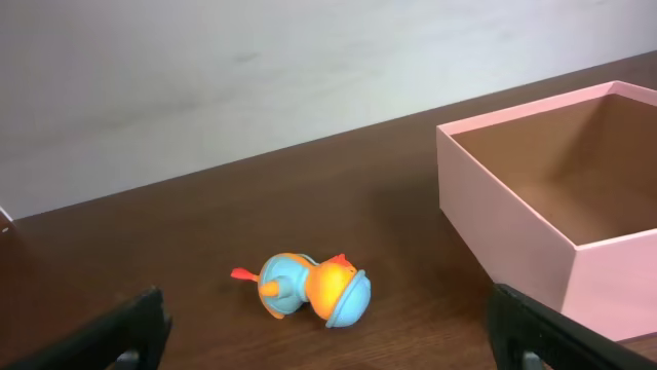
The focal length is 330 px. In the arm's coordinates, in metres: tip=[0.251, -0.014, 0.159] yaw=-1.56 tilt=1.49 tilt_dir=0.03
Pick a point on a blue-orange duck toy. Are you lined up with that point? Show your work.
Blue-orange duck toy: pixel (298, 281)
Spot straight below the gripper: below the picture
Gap right in the picture ≈ -0.054 m
Gap up in the picture ≈ 0.132 m
Picture right, in the arm's axes = (cos(yaw), sin(yaw)) = (cos(-1.56), sin(-1.56)) = (0.011, -1.000)
Picture up, in the arm's axes = (-sin(yaw), cos(yaw)) = (1.000, 0.011)
Move = gap right · picture right + gap up · picture up = -0.054 · (0.011, -1.000) + 0.132 · (1.000, 0.011) = (0.131, 0.055) m
New position = tip + move = (0.251, -0.014) + (0.131, 0.055) = (0.382, 0.041) m
Length of the move = √(0.131² + 0.055²) = 0.142 m
Lined up (within 0.02 m)? 0.142 ≥ 0.02, so no
